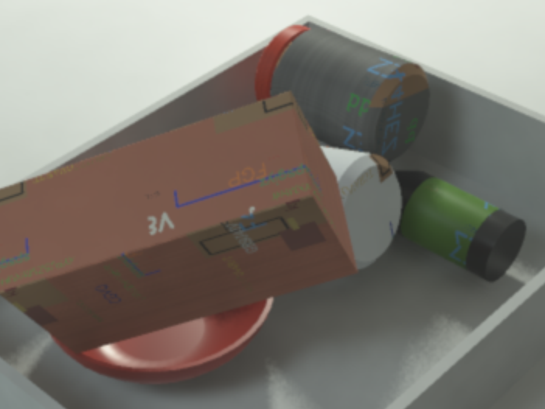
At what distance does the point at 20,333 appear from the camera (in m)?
0.736

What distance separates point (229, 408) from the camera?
0.688 m

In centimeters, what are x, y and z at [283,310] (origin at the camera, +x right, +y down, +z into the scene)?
(0.7, 6.9, 75.5)

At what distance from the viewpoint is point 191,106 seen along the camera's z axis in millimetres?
838

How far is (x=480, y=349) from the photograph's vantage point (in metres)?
0.639

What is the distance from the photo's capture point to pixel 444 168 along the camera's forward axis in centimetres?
87.7

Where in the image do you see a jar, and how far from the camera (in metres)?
[347,89], 0.782 metres

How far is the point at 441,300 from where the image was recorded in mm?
764

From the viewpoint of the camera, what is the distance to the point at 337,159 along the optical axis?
734 mm

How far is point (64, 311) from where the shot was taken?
2.026 feet
